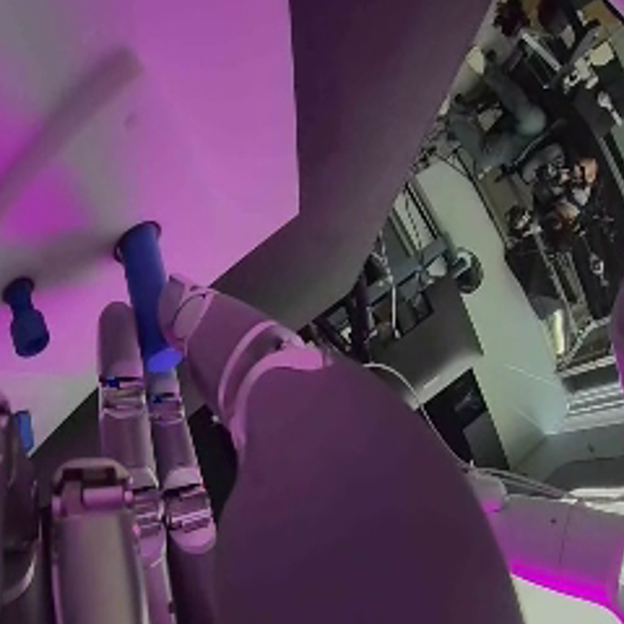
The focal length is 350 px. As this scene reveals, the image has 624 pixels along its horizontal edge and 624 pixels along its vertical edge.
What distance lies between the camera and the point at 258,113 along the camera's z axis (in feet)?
0.46

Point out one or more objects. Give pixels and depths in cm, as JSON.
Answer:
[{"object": "small blue peg", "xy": [141, 279], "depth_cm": 12.5}]

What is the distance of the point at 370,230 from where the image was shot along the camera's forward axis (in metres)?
0.42

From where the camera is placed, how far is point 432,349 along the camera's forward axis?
149.4cm

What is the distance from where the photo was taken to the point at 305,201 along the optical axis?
246 mm

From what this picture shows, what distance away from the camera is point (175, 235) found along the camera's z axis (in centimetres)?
15.8

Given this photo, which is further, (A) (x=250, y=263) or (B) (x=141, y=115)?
(A) (x=250, y=263)

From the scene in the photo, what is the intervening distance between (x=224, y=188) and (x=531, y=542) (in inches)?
18.27

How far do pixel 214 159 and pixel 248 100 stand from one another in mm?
25

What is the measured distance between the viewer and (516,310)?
302.4 centimetres

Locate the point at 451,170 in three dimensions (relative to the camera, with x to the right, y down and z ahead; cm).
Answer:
(126.1, -106.2, 310.5)

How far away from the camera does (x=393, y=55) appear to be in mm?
171

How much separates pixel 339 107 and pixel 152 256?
0.12 m

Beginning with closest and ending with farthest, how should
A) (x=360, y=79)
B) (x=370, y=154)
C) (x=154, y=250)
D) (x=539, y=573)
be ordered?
(x=154, y=250), (x=360, y=79), (x=370, y=154), (x=539, y=573)

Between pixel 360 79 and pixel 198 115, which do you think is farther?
pixel 360 79

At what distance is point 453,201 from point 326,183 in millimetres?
3206

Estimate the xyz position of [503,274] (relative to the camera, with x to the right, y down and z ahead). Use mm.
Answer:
(1727, -348, 3042)

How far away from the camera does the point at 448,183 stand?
10.174ft
